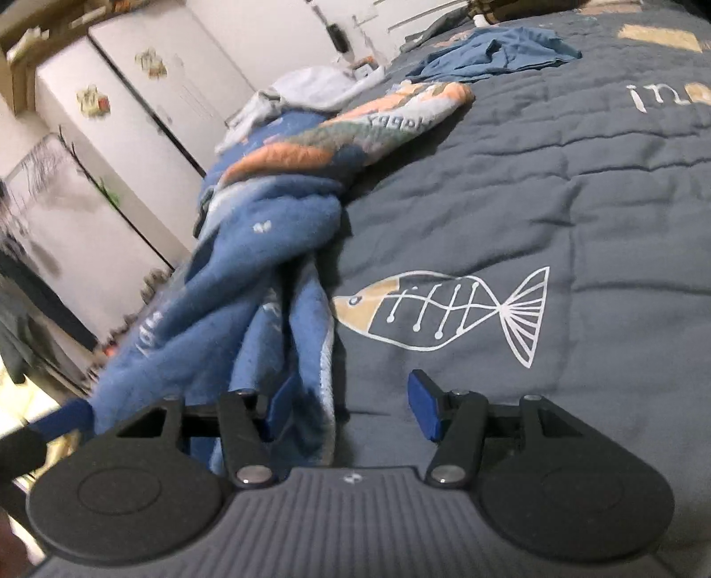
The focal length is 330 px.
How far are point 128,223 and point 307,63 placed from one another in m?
1.474

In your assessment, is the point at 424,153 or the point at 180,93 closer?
the point at 424,153

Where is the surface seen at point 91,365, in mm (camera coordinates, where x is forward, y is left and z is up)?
(1496, 1550, -385)

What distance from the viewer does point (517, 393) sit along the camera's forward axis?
0.387ft

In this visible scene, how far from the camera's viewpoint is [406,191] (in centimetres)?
26.1

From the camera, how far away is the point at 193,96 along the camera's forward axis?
1.579 m

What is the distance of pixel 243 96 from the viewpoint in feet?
6.081

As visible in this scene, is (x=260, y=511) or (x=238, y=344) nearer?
(x=260, y=511)

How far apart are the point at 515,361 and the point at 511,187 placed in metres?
0.129

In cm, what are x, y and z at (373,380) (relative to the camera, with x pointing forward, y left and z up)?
(16.0, -1.0, -3.9)

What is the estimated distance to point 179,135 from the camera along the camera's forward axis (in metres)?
1.544

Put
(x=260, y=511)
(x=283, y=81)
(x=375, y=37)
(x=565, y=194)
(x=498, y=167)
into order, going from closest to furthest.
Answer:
1. (x=260, y=511)
2. (x=565, y=194)
3. (x=498, y=167)
4. (x=283, y=81)
5. (x=375, y=37)

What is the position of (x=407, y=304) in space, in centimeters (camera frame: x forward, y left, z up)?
(18.1, -3.0, -0.2)

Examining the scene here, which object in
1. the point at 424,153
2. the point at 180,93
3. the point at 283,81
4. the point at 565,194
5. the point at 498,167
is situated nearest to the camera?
the point at 565,194

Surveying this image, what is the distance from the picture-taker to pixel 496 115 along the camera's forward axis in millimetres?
280

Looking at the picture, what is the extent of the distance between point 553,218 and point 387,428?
14.5cm

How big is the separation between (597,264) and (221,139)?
2.120 meters

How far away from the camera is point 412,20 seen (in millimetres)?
1129

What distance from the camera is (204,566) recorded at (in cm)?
3.1

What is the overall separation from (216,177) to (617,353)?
0.922m

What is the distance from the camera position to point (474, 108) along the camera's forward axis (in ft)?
1.033

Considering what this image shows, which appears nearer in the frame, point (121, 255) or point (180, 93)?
point (180, 93)

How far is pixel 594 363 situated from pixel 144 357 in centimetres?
21.2
